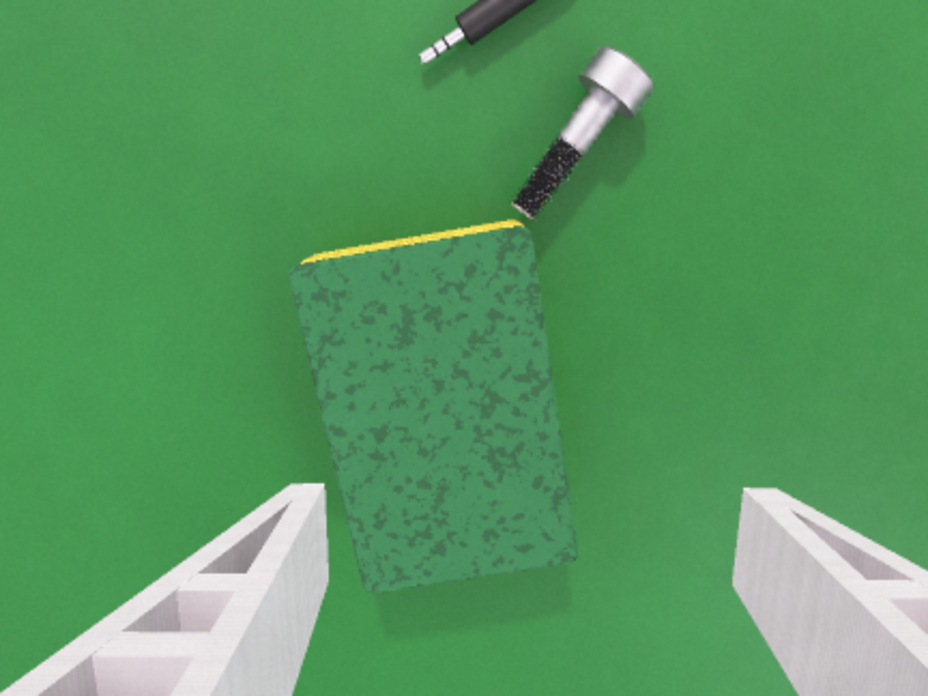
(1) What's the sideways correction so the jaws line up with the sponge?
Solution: left: 1.7 centimetres
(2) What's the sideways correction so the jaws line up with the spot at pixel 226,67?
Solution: left: 7.9 centimetres
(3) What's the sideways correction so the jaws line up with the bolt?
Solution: right: 2.7 centimetres
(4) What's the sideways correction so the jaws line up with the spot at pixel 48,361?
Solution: left: 14.3 centimetres
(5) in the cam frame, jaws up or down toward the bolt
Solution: up
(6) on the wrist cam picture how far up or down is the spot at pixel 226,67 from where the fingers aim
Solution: up: 8.2 centimetres
